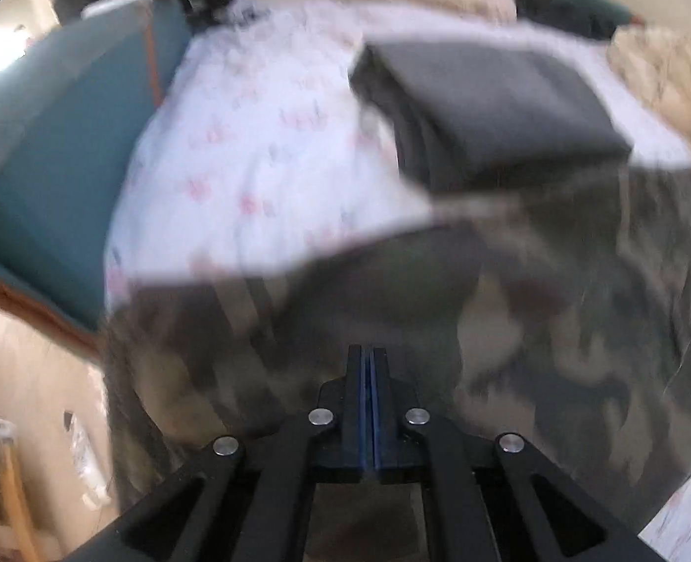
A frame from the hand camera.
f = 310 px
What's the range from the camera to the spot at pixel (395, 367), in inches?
5.7 inches.

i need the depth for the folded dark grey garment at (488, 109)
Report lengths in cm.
16.6 centimeters.

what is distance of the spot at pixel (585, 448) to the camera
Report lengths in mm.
111 millimeters.

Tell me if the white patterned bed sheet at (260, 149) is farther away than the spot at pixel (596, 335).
Yes.

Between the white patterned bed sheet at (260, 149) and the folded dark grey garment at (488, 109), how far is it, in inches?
6.8 inches.

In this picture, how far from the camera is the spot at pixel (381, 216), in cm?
19.1 centimeters.

